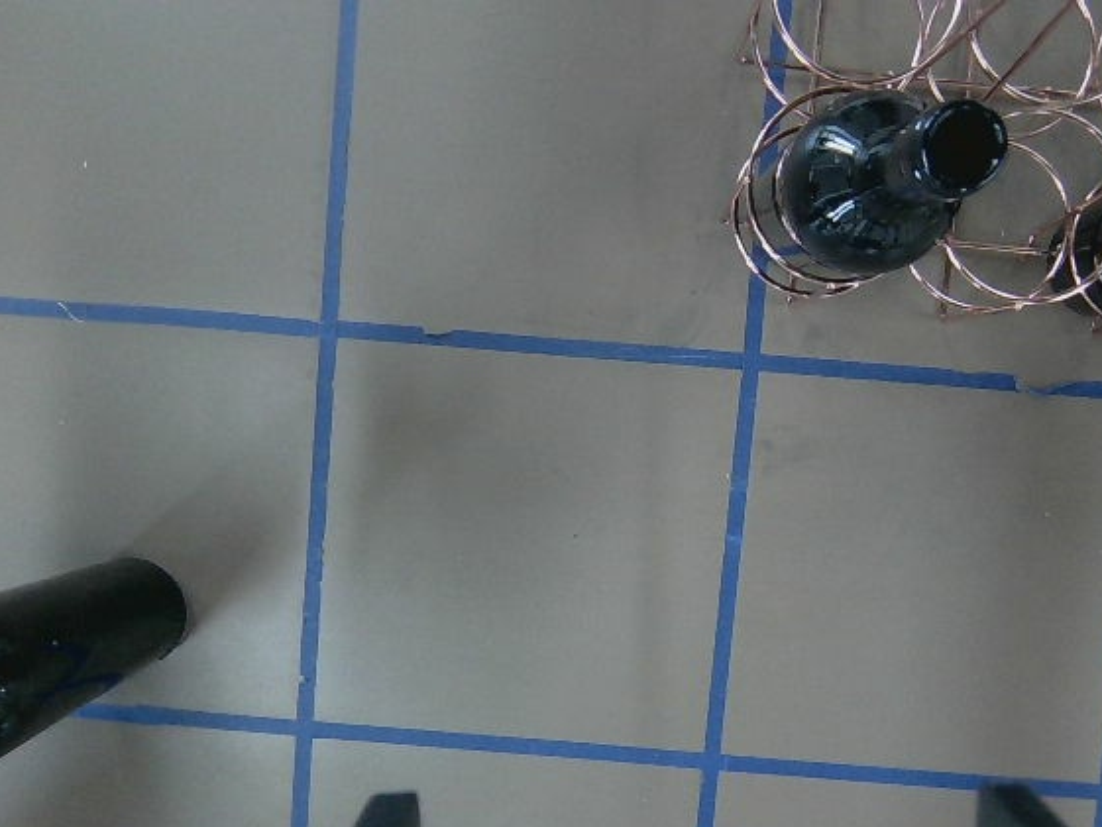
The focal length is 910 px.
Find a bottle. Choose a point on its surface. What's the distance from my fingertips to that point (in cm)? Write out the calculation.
Where the fingertips would meet: at (691, 800), depth ≈ 16.0 cm
Bottle: at (863, 191), depth ≈ 34.1 cm
Forward = object depth − fingertip depth = 34.1 − 16.0 = 18.1 cm
Right of the fingertips ≈ 7.7 cm
Down from the fingertips ≈ -16.2 cm
Distance = √(forward² + right² + down²) = √(18.1² + 7.7² + (-16.2)²) = 25.5 cm
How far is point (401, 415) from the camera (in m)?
0.53
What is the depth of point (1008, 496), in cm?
53.3
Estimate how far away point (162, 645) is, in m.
0.51
